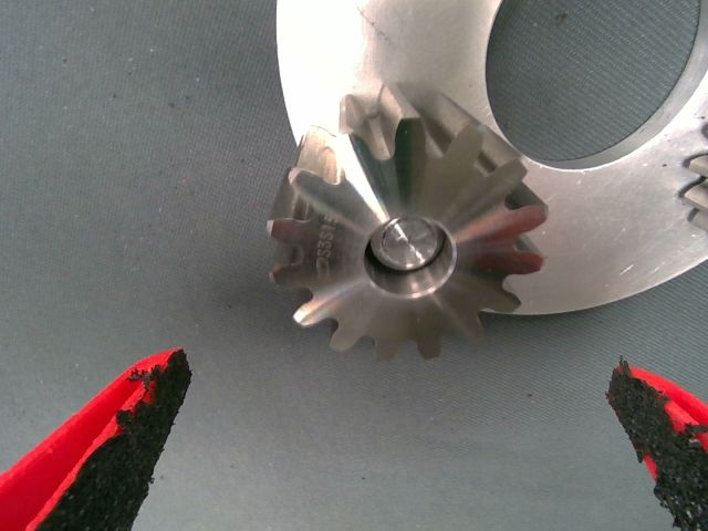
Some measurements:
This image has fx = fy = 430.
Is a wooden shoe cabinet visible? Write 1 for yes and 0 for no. 0
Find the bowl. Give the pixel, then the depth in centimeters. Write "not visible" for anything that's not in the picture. not visible
Depth of the round silver plate at pixel <603, 249> from the viewer? Write "not visible" for anything that's not in the picture. About 11.7 cm.
